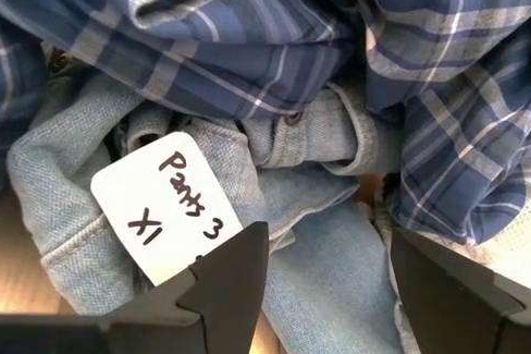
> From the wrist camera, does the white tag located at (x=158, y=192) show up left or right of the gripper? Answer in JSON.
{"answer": "left"}
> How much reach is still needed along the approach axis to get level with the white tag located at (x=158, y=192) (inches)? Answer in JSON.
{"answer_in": 0.5}
